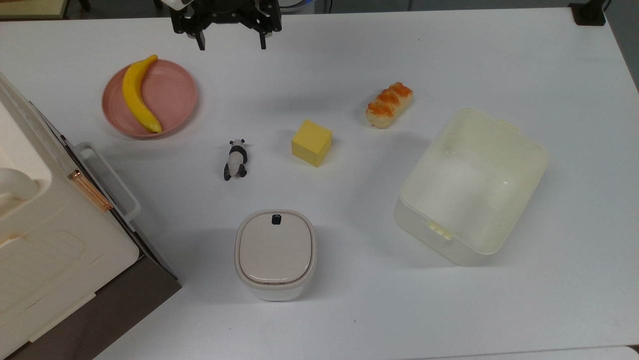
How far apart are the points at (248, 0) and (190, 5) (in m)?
0.081
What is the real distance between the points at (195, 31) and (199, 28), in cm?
1.7
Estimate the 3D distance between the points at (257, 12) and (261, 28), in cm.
2.3
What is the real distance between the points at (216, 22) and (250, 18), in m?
0.048
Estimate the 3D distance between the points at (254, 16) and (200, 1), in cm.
9.3
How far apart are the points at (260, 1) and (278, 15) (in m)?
0.050
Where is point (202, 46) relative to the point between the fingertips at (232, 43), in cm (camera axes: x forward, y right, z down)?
-1.5, -4.2, 0.8
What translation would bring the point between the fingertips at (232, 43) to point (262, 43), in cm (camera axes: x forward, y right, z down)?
-1.5, 4.7, 0.5
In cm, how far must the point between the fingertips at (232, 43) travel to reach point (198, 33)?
5.8
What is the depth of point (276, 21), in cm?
62.6
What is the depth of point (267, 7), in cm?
59.5
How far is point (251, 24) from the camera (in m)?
0.622
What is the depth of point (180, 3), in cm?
49.4
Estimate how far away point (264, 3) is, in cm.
60.0
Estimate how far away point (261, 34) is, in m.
0.649
